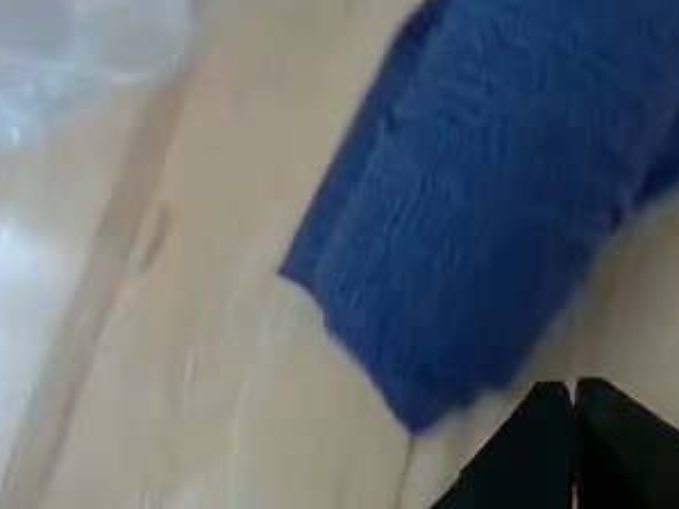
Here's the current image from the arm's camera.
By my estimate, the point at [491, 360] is 104 mm from the camera.
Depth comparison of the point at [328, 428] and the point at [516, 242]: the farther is the point at [328, 428].
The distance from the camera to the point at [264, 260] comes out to 167 mm.
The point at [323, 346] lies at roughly 153 mm from the camera.
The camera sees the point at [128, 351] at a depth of 180 mm.
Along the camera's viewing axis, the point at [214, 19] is 196 mm out.
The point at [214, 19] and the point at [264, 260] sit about 68 mm from each other.
